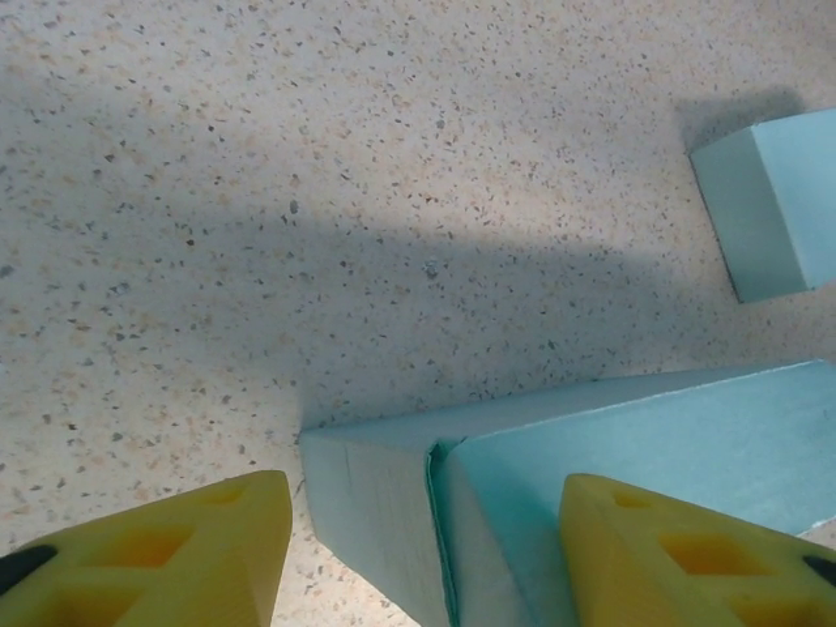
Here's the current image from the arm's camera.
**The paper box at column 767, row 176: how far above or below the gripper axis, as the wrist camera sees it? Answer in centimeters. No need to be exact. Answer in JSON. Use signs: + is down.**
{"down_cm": -1}

